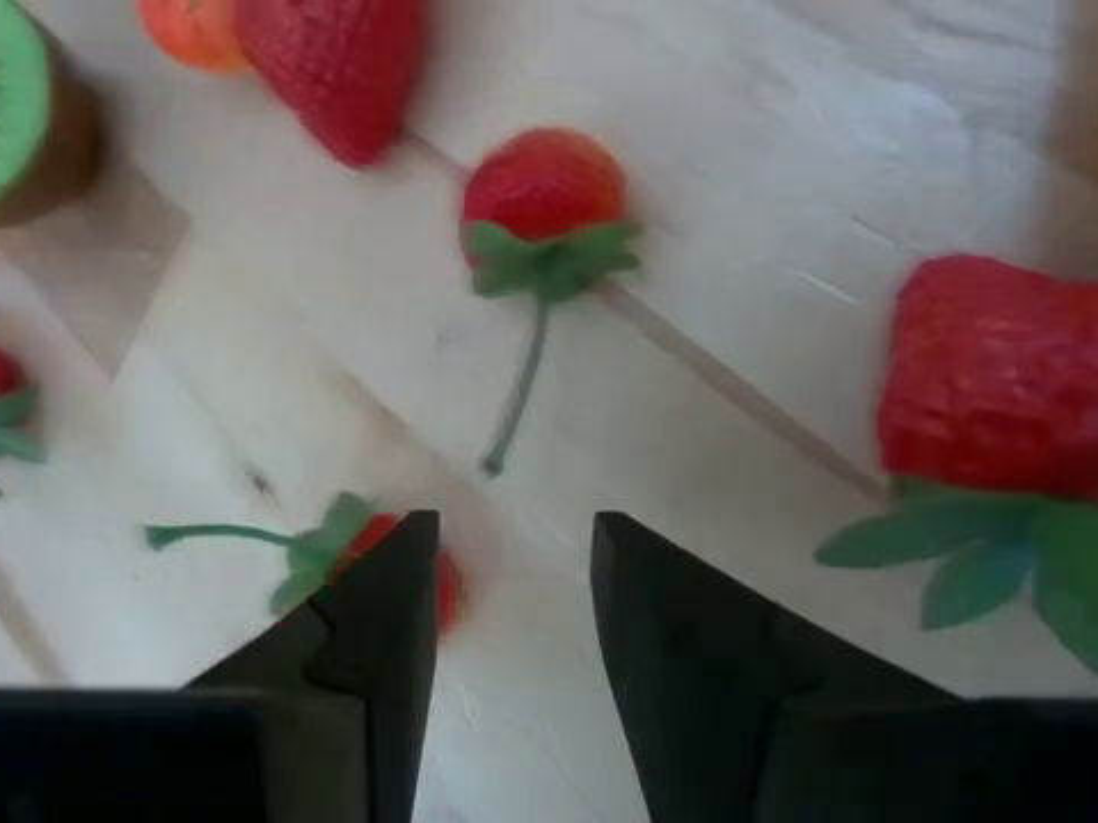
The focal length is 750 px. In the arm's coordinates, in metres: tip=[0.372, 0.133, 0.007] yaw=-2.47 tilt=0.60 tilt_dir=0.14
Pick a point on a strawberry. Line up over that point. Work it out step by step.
Strawberry: pixel (1030, 376)
Where the gripper would land: (566, 520)
Gap right in the picture ~ 0.058 m
Gap up in the picture ~ 0.025 m
Picture right, in the arm's axes = (cos(yaw), sin(yaw)) = (cos(-2.47), sin(-2.47)) = (-0.783, -0.622)
Picture up, in the arm's axes = (-sin(yaw), cos(yaw)) = (0.622, -0.783)
Move = gap right * picture right + gap up * picture up = 0.058 * (-0.783, -0.622) + 0.025 * (0.622, -0.783) = (-0.030, -0.056) m
New position = tip + move = (0.372, 0.133) + (-0.030, -0.056) = (0.342, 0.077) m
Length of the move = sqrt((-0.030)**2 + (-0.056)**2) = 0.064 m
Lined up before moving (within 0.02 m)? 0.064 >= 0.02, so no
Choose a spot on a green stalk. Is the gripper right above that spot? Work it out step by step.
Green stalk: pixel (321, 549)
Where the gripper would land: (566, 520)
Gap right in the picture ~ -0.040 m
Gap up in the picture ~ -0.007 m
Picture right, in the arm's axes = (cos(yaw), sin(yaw)) = (cos(-2.47), sin(-2.47)) = (-0.783, -0.622)
Picture up, in the arm's axes = (-sin(yaw), cos(yaw)) = (0.622, -0.783)
Move = gap right * picture right + gap up * picture up = -0.040 * (-0.783, -0.622) + (-0.007) * (0.622, -0.783) = (0.027, 0.030) m
New position = tip + move = (0.372, 0.133) + (0.027, 0.030) = (0.399, 0.163) m
Length of the move = sqrt(0.027**2 + 0.030**2) = 0.040 m
Lined up (within 0.02 m)? 0.040 >= 0.02, so no
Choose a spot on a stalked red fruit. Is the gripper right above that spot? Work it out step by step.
Stalked red fruit: pixel (543, 195)
Where the gripper would land: (566, 520)
Gap right in the picture ~ 0.002 m
Gap up in the picture ~ 0.051 m
Picture right, in the arm's axes = (cos(yaw), sin(yaw)) = (cos(-2.47), sin(-2.47)) = (-0.783, -0.622)
Picture up, in the arm's axes = (-sin(yaw), cos(yaw)) = (0.622, -0.783)
Move = gap right * picture right + gap up * picture up = 0.002 * (-0.783, -0.622) + 0.051 * (0.622, -0.783) = (0.030, -0.041) m
New position = tip + move = (0.372, 0.133) + (0.030, -0.041) = (0.402, 0.092) m
Length of the move = sqrt(0.030**2 + (-0.041)**2) = 0.051 m
Lined up (within 0.02 m)? 0.051 >= 0.02, so no
